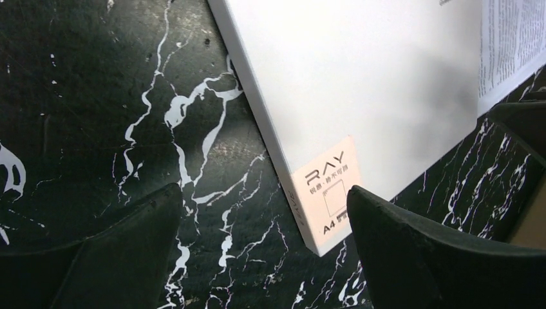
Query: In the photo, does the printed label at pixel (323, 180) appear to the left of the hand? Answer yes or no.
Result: No.
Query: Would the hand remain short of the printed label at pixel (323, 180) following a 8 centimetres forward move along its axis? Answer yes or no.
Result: No.
